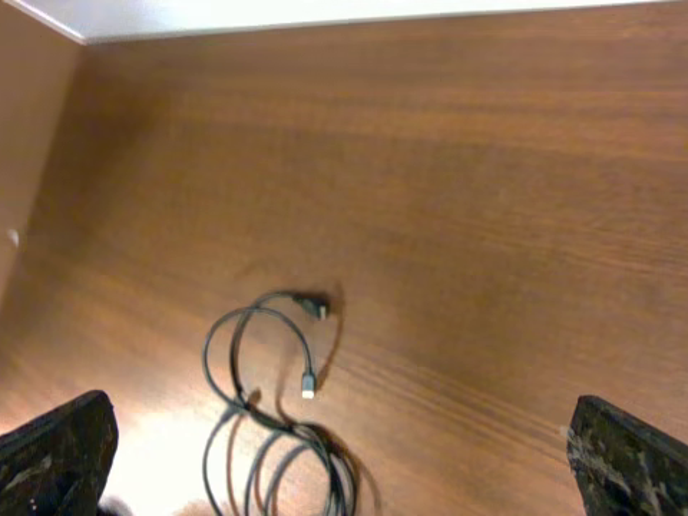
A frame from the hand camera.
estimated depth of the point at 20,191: 90.4 centimeters
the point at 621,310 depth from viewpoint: 39.0 centimeters
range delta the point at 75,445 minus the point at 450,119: -41.8 centimeters
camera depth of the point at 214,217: 65.8 centimeters
